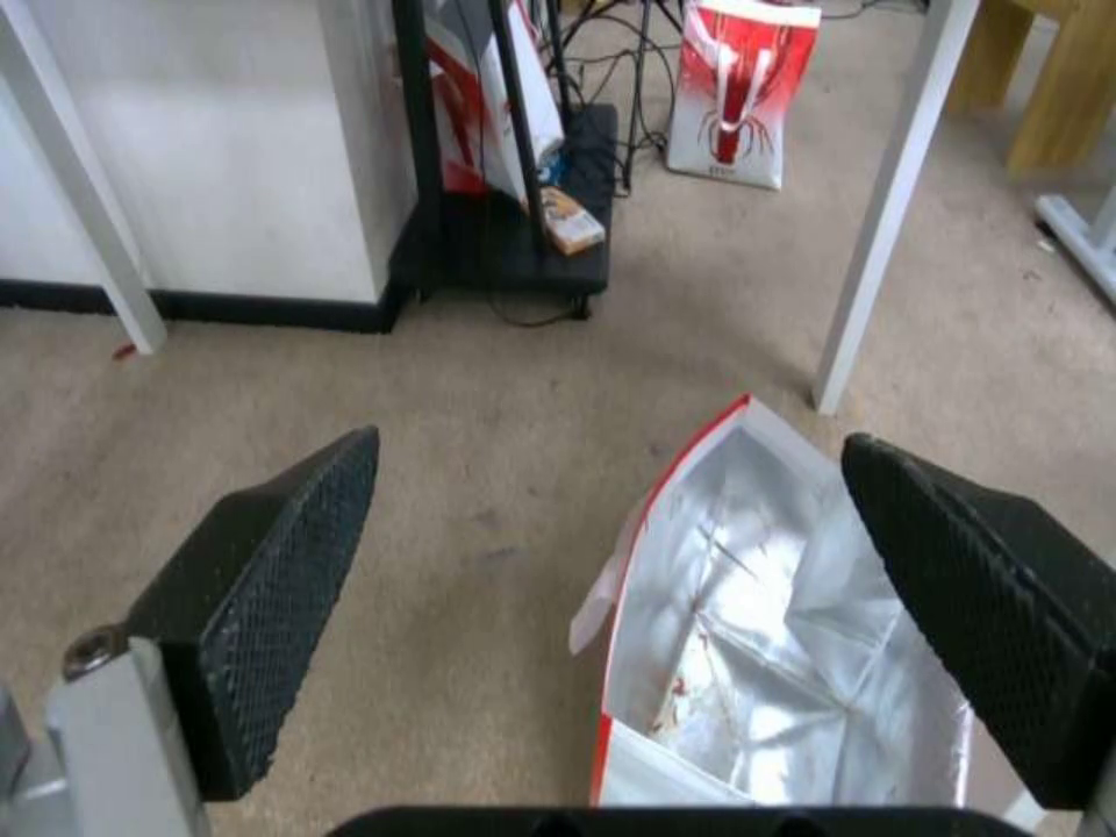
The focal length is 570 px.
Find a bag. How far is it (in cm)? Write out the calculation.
Position in the image: (745, 48)
Edges: (679, 76), (792, 97)
Size in the image = √((792 - 679)² + (97 - 76)²) = 115 px
Physical size ≈ 26.0 cm
Distance from the camera = focal length · physical size / size in the image = 570 · 26.0 / 115 = 128.9 cm
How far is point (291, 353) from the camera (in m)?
1.033
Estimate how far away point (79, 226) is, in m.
0.892
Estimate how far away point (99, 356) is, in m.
1.025
